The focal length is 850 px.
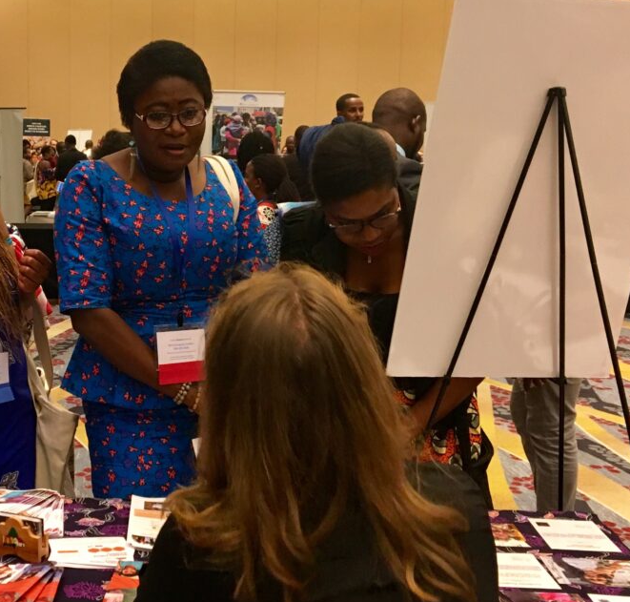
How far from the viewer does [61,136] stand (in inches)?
538

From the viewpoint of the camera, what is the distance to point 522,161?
4.73 ft

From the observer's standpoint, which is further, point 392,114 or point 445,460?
point 392,114

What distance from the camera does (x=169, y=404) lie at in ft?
5.62

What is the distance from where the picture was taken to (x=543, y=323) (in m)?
1.57

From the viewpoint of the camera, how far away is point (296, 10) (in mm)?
13459

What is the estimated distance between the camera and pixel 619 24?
1.37 metres

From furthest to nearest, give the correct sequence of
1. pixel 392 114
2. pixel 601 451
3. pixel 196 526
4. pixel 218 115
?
pixel 218 115 → pixel 601 451 → pixel 392 114 → pixel 196 526

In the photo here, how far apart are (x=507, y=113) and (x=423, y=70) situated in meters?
13.0

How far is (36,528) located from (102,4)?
519 inches

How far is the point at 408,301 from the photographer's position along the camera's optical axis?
148 centimetres

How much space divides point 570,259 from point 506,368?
227mm

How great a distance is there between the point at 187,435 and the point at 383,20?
1279cm

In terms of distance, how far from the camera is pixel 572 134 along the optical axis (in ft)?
4.67

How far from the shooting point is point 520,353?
1575mm

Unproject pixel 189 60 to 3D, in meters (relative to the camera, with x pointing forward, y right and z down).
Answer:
(1.62, -0.24, -0.46)

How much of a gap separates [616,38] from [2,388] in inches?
52.5

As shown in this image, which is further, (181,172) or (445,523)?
(181,172)

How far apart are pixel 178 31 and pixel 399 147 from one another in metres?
11.0

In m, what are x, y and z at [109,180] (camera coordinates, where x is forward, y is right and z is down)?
(1.65, -0.41, -0.24)

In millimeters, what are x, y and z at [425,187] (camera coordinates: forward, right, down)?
(1411, 183, -189)

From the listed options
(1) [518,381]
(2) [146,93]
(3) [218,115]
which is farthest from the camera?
(3) [218,115]

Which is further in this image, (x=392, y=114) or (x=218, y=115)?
(x=218, y=115)
